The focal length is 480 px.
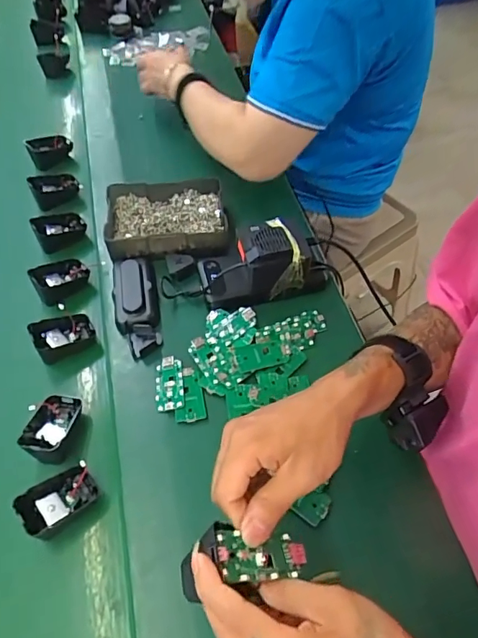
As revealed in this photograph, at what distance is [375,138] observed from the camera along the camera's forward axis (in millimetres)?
763

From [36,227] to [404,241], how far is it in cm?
74.9

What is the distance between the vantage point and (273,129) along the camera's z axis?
65.0cm

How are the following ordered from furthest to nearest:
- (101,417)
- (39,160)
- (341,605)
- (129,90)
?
(129,90)
(39,160)
(101,417)
(341,605)

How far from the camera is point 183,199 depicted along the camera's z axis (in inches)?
27.29

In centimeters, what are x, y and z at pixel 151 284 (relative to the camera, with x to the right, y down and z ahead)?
(-10.9, -4.3, 59.7)

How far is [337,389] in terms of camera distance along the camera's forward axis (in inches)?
14.14

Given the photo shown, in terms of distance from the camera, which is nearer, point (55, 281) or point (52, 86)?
point (55, 281)

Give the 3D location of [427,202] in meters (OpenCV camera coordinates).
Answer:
(0.794, -0.489, 2.006)

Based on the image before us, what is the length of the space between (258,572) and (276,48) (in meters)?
0.617

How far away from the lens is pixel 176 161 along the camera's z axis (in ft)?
2.902

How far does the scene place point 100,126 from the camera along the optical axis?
811 millimetres

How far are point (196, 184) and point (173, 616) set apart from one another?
53.9 cm

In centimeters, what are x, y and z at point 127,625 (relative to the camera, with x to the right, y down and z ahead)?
(-9.4, 25.9, 40.4)

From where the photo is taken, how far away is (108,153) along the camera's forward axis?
2.715 feet

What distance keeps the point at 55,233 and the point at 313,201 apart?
42.0 cm

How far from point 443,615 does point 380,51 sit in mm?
645

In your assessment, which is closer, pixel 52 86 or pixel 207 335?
pixel 207 335

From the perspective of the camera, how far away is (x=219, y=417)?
0.511 m

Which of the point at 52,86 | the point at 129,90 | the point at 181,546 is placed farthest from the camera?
the point at 52,86

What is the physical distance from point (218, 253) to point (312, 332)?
0.176 metres

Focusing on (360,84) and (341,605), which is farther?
(360,84)

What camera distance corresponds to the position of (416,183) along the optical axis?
196.9 cm
